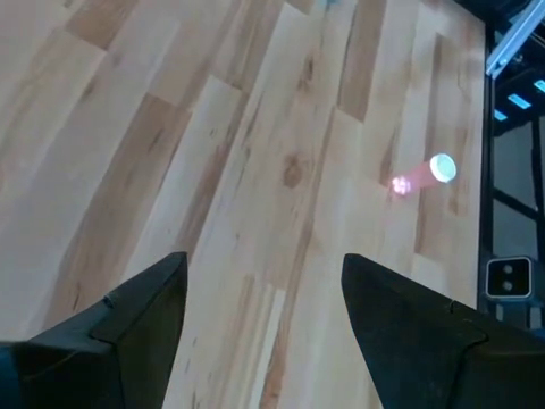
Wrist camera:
1. Tell me whether the white cap is left or right of the end effector.
right
2. how far do the fingers have to go forward to get to the white cap
[centimeters]
24.1
